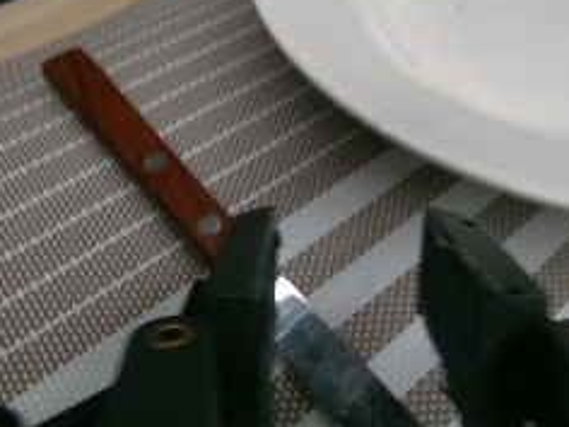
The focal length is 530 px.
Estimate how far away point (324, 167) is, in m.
0.161
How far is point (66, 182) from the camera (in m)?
0.156
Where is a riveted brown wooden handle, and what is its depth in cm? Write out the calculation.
Location: (71, 68)
Endpoints: (124, 164), (157, 135)
Size in the image = sqrt((157 - 124)**2 + (164 - 135)**2) = 44 px
True size ~ 1.3 cm
Depth = focal length * true size / size in the image = 530 * 1.3 / 44 = 15.7 cm
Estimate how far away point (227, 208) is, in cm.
15.2
